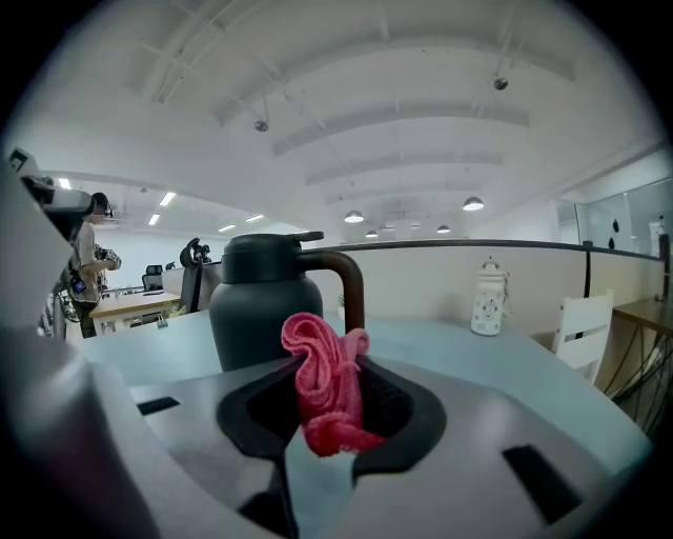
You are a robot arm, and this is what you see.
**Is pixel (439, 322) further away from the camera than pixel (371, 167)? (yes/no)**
no

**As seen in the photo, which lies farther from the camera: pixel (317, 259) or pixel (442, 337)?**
pixel (442, 337)

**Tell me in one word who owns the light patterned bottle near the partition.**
Unknown

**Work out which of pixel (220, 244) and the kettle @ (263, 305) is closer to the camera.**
the kettle @ (263, 305)

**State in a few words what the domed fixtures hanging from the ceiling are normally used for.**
Lighting the room

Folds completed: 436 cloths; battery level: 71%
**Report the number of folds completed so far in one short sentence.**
So far, 436 cloths have been folded.

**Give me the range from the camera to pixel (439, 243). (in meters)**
approximately 0.439 meters

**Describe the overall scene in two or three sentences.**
A gripper holds a bunched-up pink cloth above a pale blue-green table in a bright, open office. A dark jug with a brown handle and a light patterned bottle stand on the table in front of a low partition. A person in a cap stands on the left, and lamps hang from the white ceiling.

